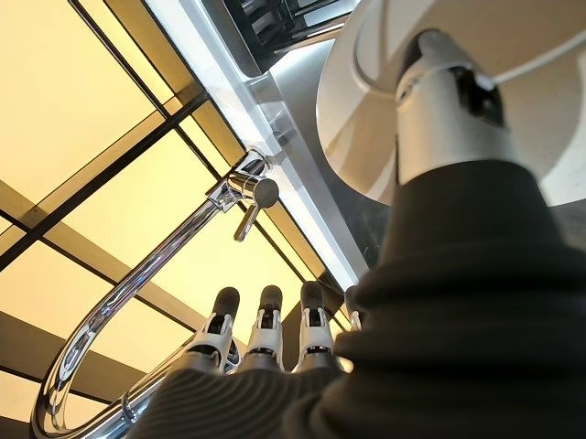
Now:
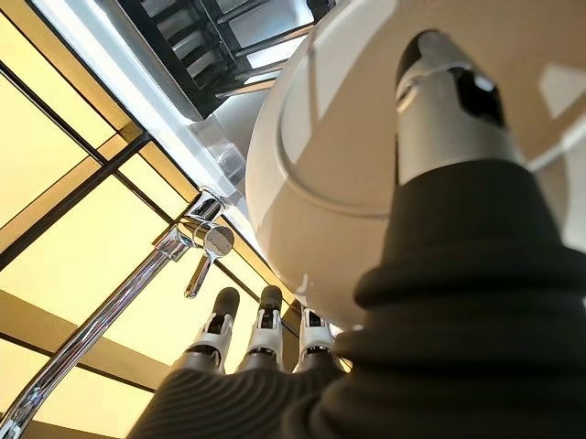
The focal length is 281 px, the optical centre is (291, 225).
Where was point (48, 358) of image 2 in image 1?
[112, 288]
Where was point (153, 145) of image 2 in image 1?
[209, 104]
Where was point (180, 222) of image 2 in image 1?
[229, 177]
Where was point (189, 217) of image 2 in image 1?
[237, 172]
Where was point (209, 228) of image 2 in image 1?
[256, 181]
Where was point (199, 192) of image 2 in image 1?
[246, 152]
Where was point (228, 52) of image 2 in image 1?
[288, 11]
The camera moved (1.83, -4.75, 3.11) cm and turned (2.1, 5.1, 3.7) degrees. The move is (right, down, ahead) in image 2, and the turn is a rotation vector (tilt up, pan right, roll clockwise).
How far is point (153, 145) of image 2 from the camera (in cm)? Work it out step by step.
Match in image 1: (209, 104)
Lens distortion: small
Corrected for the turn = (209, 104) rotated by (-2.1, -5.1, -3.7) degrees = (175, 119)
Disparity in y = 119 − 145 = -26 px
Pixels from centre = 119 − 225 = -106 px
Depth = (focal length × move down − pixels from centre × move ahead) ÷ disparity = (281 × (-4.75) − (-106) × 3.11) ÷ (-26) = (-1334.75 − (-329.66)) ÷ (-26) = -1005.09 ÷ (-26) = 38.7 cm
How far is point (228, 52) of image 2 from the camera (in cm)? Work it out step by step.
Match in image 1: (288, 11)
Lens distortion: small
Corrected for the turn = (288, 11) rotated by (-2.1, -5.1, -3.7) degrees = (250, 27)
Disparity in y = 27 − 52 = -25 px
Pixels from centre = 27 − 225 = -198 px
Depth = (focal length × move down − pixels from centre × move ahead) ÷ disparity = (281 × (-4.75) − (-198) × 3.11) ÷ (-25) = (-1334.75 − (-615.78)) ÷ (-25) = -718.97 ÷ (-25) = 28.8 cm
